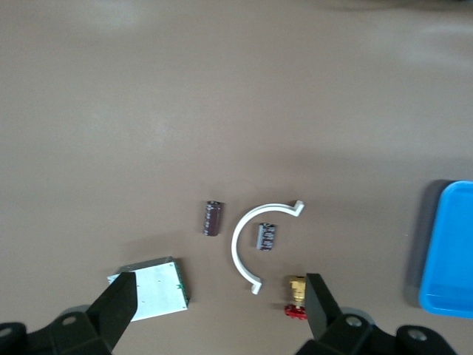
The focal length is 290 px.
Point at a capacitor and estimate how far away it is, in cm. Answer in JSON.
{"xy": [214, 207], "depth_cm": 53.0}
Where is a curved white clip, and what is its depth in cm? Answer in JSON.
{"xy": [294, 211], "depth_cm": 53.2}
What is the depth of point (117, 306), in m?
0.13
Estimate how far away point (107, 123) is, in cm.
53.5
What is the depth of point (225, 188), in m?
0.55
